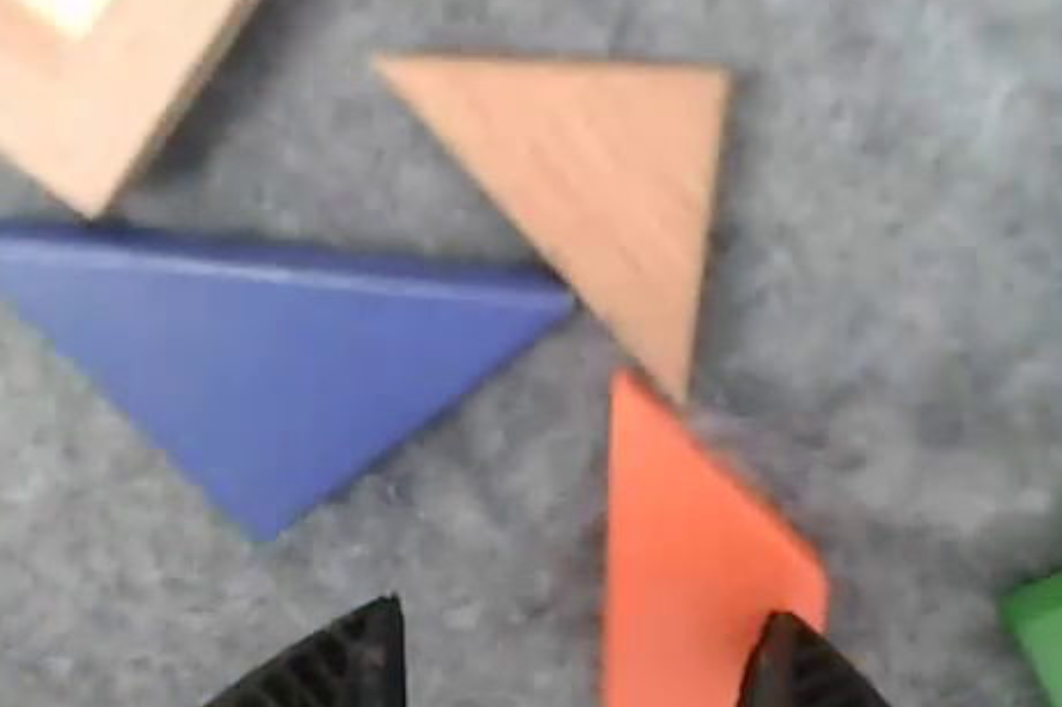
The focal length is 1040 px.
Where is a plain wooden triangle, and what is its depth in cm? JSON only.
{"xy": [588, 155], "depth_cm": 10.3}
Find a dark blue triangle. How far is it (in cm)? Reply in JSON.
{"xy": [266, 353], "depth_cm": 11.6}
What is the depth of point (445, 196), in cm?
11.4
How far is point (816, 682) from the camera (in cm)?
10.7
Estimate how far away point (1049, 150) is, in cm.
10.7
